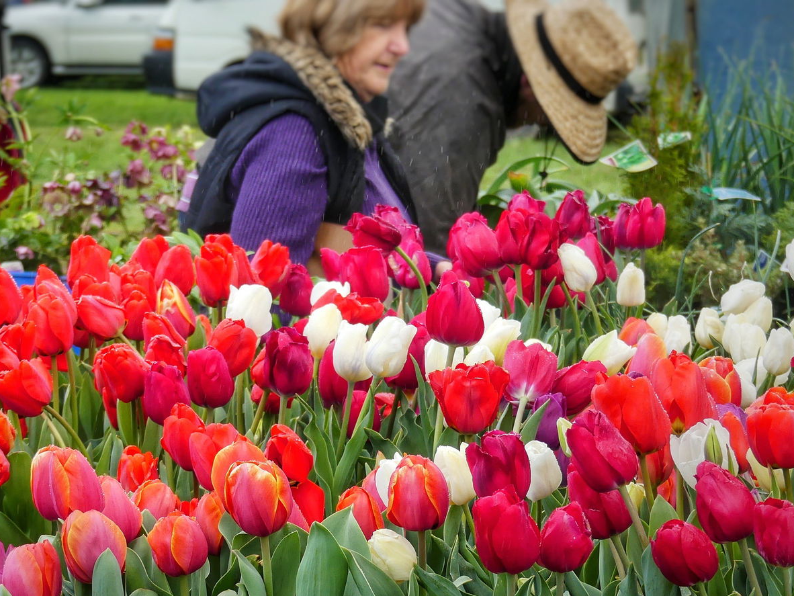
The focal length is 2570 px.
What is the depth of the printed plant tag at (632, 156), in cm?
389.9
